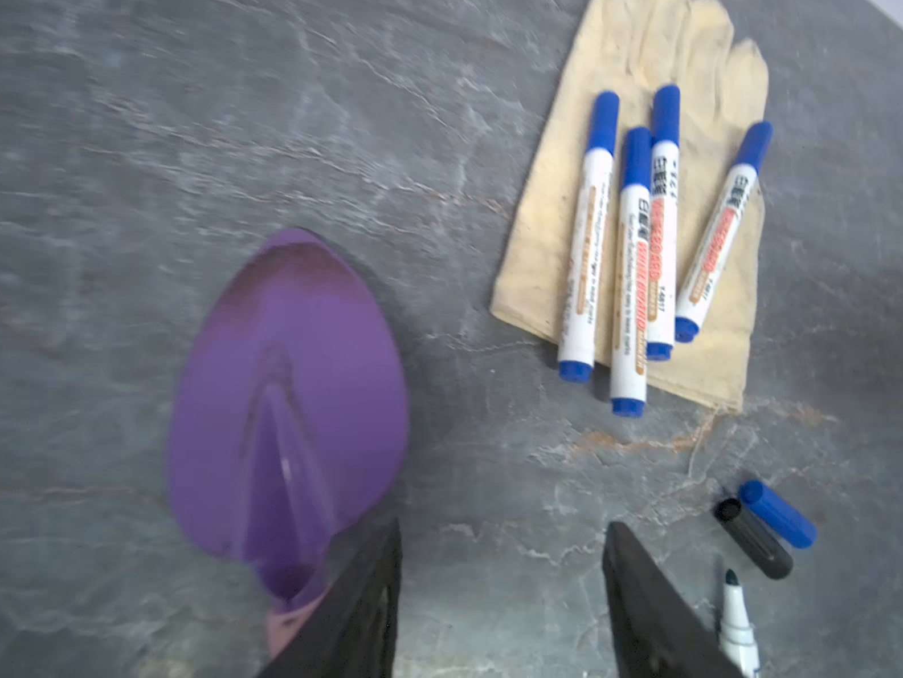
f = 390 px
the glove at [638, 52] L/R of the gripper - right
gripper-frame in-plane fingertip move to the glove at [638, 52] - right by 3.4 inches / up by 4.8 inches
